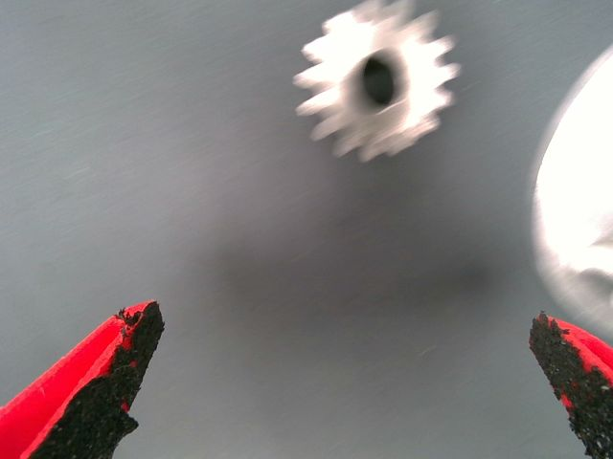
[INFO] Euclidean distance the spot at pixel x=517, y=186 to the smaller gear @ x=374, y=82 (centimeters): 7.3
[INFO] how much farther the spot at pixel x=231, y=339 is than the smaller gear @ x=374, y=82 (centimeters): 5.4
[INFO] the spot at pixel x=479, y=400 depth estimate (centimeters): 18.1
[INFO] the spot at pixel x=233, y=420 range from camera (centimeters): 18.3
